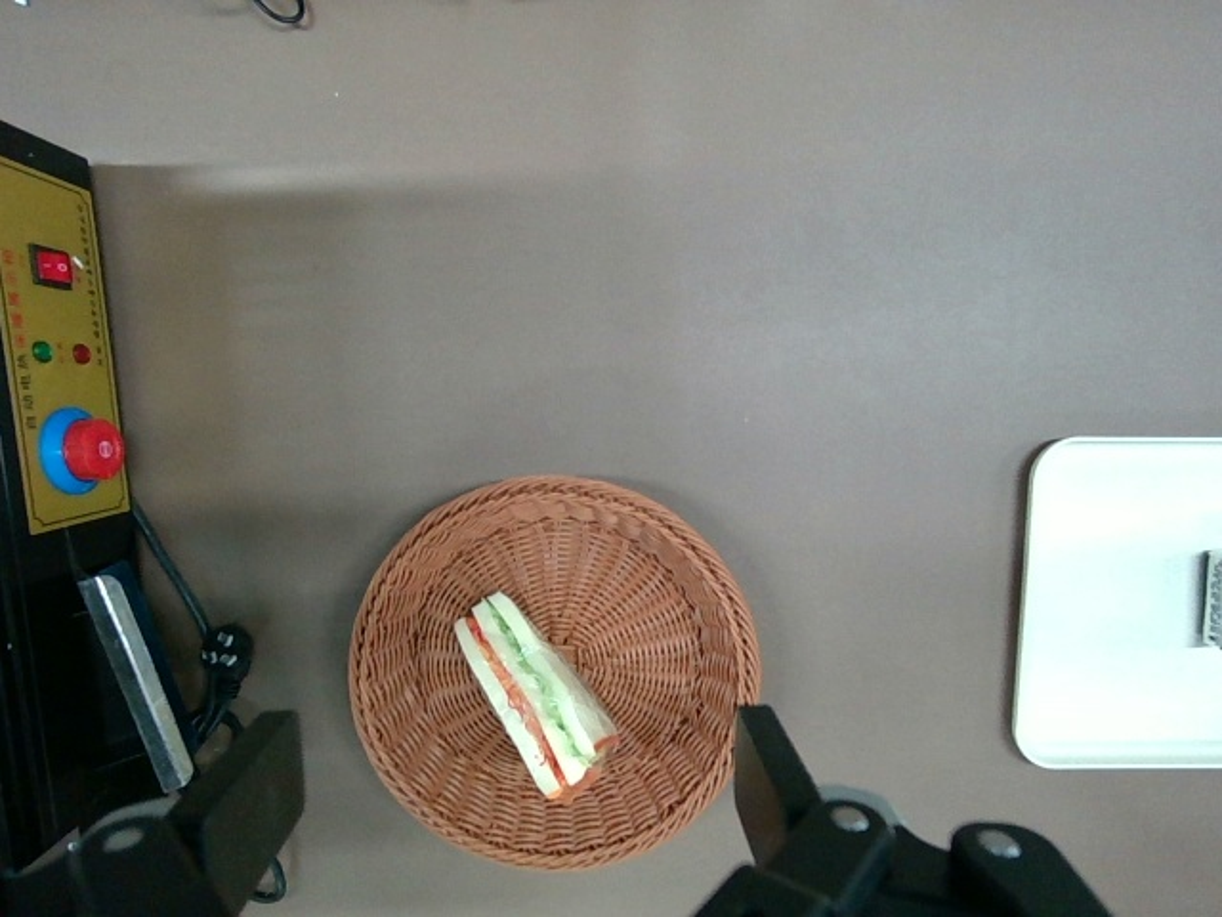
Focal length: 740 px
How much jaw opening does the sandwich require? Use a full sentence.

Measured across, the sandwich comes to 2.3 inches.

In three-dimensional space, how far apart are the sandwich at x=535, y=692 and the tray at x=1108, y=595? Use a full sentence.

From the sandwich to the tray it is 17.9 inches.

Estimate how far from the lens the basket is. Use a full sentence.

From the viewpoint of this photo, the basket is 21.9 inches away.

